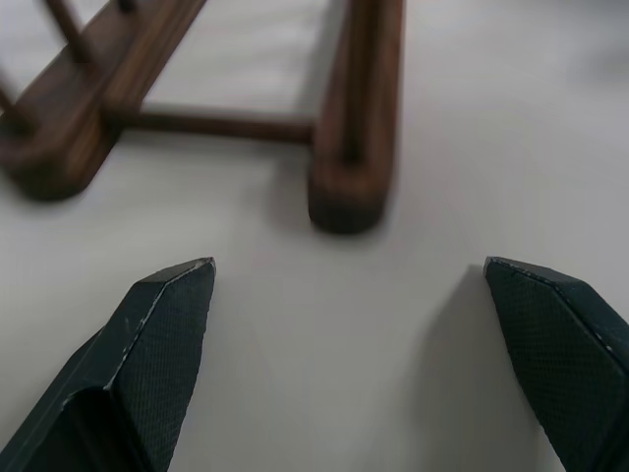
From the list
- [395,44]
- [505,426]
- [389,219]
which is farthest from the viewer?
[395,44]

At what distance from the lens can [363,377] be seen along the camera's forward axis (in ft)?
0.30

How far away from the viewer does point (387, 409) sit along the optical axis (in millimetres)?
87

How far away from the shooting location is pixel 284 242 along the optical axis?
11.1 cm

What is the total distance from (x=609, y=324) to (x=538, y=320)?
0.59 inches

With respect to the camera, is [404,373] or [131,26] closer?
[404,373]

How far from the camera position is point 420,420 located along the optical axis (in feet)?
0.28

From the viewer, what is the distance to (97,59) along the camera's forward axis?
14.7cm

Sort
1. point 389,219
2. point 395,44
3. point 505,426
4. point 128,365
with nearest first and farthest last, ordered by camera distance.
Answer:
point 128,365 → point 505,426 → point 389,219 → point 395,44

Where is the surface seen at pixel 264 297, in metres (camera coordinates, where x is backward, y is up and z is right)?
(-0.102, -0.016, -0.013)

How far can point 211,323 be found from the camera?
98mm

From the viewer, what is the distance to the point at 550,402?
7.5cm

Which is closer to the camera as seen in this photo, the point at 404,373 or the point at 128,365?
the point at 128,365

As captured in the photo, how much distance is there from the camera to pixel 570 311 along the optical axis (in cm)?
6.9

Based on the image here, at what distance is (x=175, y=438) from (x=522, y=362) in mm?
73

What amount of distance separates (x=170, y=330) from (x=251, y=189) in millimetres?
59

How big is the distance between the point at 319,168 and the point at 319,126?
0.65 inches

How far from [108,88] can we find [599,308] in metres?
0.16

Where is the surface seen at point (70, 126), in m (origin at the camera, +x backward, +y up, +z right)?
(-0.121, 0.035, -0.078)

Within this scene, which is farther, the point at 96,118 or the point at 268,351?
the point at 96,118

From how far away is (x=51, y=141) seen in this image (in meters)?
0.12

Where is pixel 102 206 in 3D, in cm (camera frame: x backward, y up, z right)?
(-12.1, 1.0, -6.7)
